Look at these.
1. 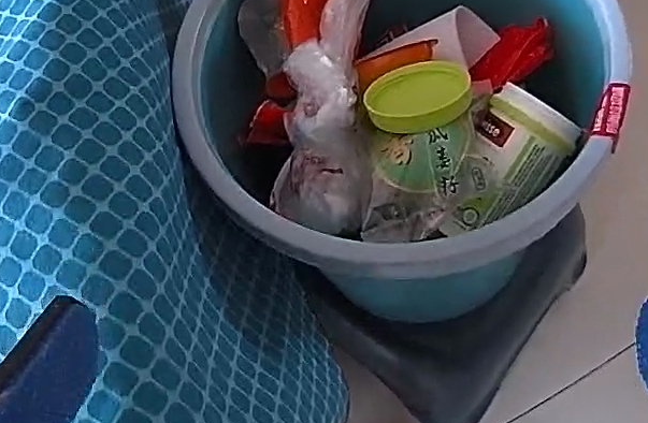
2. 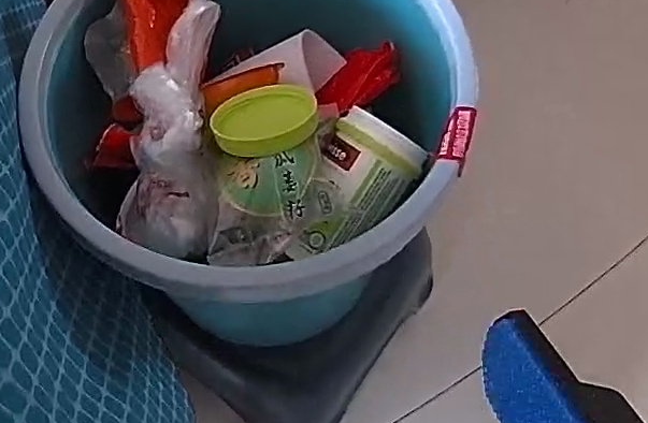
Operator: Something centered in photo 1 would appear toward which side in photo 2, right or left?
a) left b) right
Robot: a
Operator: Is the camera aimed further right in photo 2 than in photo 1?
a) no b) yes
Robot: b
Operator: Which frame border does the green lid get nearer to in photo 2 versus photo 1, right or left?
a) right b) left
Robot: b
